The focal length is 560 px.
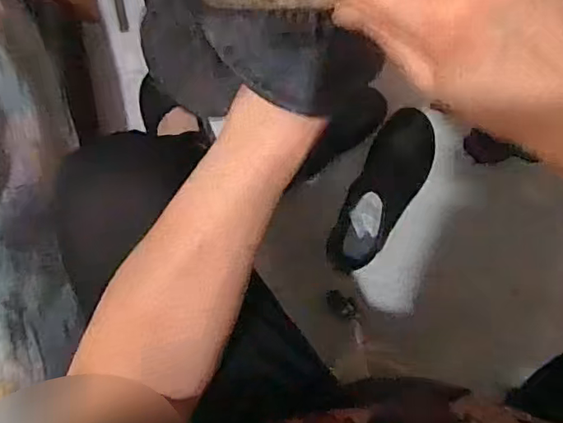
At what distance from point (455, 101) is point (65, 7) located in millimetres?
588

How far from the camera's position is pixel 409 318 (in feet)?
2.84

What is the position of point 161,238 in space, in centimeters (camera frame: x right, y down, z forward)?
(-7.6, 1.7, 35.1)

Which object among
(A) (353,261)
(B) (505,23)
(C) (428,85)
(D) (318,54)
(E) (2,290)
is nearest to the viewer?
(B) (505,23)

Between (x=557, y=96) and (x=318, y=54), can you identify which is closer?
(x=557, y=96)

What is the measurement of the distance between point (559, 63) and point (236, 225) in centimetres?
19.4

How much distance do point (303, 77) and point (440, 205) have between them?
61.6cm

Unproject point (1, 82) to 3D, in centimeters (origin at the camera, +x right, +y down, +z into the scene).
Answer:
(-29.6, -13.6, 58.2)

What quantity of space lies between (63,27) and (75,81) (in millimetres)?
66

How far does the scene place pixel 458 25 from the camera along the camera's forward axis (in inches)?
9.19

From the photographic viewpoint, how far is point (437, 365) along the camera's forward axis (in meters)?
0.86

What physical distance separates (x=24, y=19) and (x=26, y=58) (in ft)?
0.16

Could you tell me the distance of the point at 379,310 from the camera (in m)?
0.86

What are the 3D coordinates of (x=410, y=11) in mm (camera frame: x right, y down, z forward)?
(55, -86, 240)

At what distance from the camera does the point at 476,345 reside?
0.87m

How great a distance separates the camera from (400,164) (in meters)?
0.85

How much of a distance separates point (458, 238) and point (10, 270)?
0.64 meters

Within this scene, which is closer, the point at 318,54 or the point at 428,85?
the point at 428,85

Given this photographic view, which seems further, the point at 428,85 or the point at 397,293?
the point at 397,293

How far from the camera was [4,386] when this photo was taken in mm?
542

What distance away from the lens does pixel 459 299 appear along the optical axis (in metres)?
0.88

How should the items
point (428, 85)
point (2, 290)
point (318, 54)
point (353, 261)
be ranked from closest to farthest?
point (428, 85)
point (318, 54)
point (2, 290)
point (353, 261)

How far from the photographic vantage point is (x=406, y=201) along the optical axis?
0.86 metres
